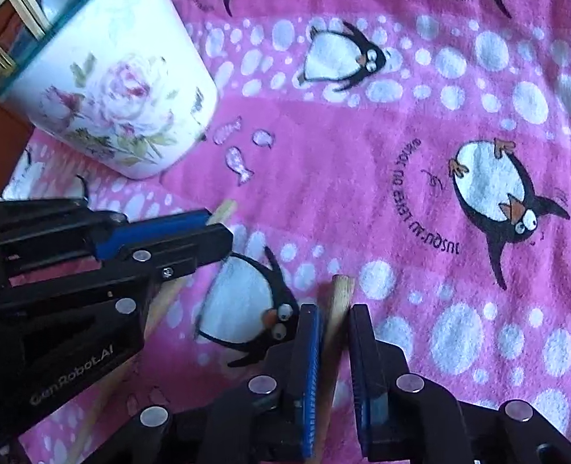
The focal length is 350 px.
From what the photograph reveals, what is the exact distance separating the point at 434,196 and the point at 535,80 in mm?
85

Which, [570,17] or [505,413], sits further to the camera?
[570,17]

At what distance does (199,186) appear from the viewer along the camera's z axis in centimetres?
19.0

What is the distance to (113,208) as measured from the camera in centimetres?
21.8

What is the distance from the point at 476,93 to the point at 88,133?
0.657ft

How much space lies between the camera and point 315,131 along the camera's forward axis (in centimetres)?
17.0

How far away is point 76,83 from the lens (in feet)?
0.444

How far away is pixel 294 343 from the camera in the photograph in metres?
0.098

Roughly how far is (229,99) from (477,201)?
15.9 centimetres

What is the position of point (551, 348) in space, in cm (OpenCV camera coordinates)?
(9.0, 4.1, 9.0)

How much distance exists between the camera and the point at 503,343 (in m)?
0.100

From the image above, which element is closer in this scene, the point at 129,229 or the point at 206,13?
the point at 129,229

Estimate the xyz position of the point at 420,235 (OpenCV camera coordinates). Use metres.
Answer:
(0.052, 0.001, 0.128)

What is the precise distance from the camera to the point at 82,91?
14.0cm

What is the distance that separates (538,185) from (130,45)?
0.195 metres

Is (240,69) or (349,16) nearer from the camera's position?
(349,16)

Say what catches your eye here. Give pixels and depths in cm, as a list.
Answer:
- pot [117, 96]: 15.4 cm

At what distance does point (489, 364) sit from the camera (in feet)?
0.326
